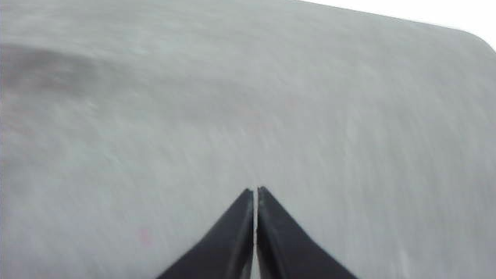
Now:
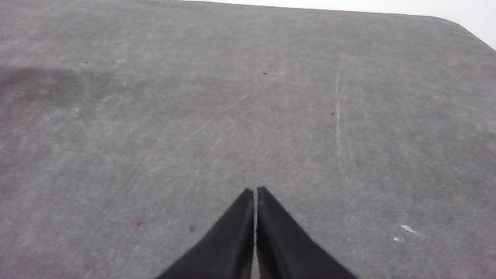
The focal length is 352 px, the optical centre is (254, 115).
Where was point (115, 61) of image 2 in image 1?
[134, 51]
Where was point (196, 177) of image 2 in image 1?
[204, 195]
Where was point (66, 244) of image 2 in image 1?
[74, 256]
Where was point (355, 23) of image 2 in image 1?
[381, 30]
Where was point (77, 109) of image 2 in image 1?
[92, 105]
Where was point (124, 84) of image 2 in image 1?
[141, 79]
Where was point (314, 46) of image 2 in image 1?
[335, 53]
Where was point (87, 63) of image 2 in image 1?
[105, 51]
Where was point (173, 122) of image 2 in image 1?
[186, 129]
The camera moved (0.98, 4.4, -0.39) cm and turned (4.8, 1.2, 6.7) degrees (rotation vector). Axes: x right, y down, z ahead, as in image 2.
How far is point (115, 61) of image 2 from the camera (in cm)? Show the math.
Same point in image 1: (134, 51)
Lens distortion: small
Corrected for the turn = (134, 51) rotated by (-4.8, -1.2, -6.7) degrees = (122, 95)
Disparity in y = 95 - 61 = 34 px
Pixels from centre = 95 - 115 = -20 px
Depth = (focal length × move down - pixels from centre × move ahead) / disparity = (352 × 4.4 - (-20) × (-0.39)) / 34 = (1548.8 - 7.8) / 34 = 1541 / 34 = 45.3 cm
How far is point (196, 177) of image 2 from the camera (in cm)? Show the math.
Same point in image 1: (204, 195)
Lens distortion: small
Corrected for the turn = (204, 195) rotated by (-4.8, -1.2, -6.7) degrees = (207, 233)
Disparity in y = 233 - 177 = 56 px
Pixels from centre = 233 - 115 = 118 px
Depth = (focal length × move down - pixels from centre × move ahead) / disparity = (352 × 4.4 - 118 × (-0.39)) / 56 = (1548.8 - (-46.02)) / 56 = 1594.82 / 56 = 28.5 cm
